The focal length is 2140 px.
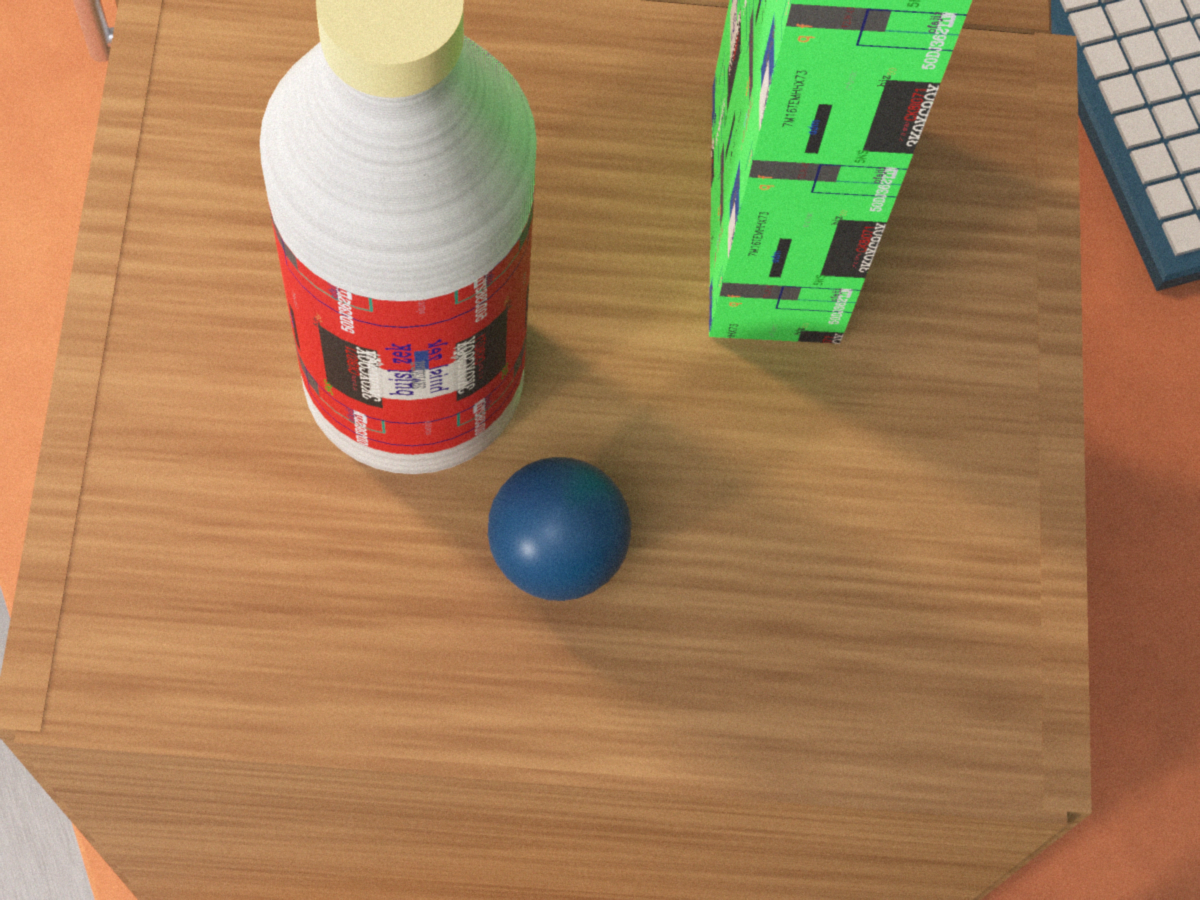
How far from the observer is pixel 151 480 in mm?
595

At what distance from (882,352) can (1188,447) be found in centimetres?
36.9

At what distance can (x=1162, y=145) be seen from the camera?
0.98 meters

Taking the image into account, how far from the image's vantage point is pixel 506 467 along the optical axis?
602 mm

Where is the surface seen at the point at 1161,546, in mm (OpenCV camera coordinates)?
(243, 42, 926)

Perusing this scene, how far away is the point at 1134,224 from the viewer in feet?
3.19

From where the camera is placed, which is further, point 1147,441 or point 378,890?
point 1147,441

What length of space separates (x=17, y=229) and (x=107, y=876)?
0.962 ft

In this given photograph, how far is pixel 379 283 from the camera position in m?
0.49

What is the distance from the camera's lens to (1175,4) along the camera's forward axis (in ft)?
3.31

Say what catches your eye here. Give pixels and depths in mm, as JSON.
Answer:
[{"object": "ball", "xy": [559, 528], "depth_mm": 556}]

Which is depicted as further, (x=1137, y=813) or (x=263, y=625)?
(x=1137, y=813)

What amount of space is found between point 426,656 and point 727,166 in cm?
15.7

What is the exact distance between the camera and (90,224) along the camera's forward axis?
0.62m

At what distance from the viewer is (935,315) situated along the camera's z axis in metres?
0.63

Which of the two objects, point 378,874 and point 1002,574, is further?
point 378,874

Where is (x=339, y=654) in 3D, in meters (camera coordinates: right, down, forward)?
(-0.071, 0.055, 0.579)

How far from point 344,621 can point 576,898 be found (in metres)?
0.19
